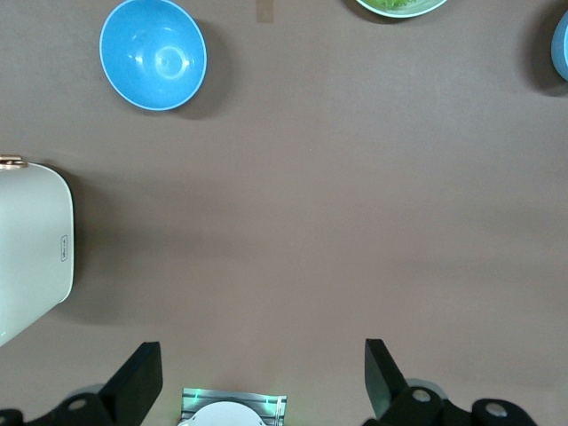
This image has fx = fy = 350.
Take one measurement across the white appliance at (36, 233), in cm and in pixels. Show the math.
Physical size ≈ 22.1 cm
Edges: (36, 164), (36, 319)
Size in pixels = 319 − 164 = 155 px
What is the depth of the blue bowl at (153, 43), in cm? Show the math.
Physical size ≈ 13.6 cm
Edges: (100, 55), (206, 55)
Size in pixels = 206 − 100 = 106 px
Distance = focal length × physical size ÷ size in pixels = 350 × 13.6 ÷ 106 = 44.9 cm
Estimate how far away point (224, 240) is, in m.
0.562
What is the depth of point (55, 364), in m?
0.621
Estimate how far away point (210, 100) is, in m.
0.503
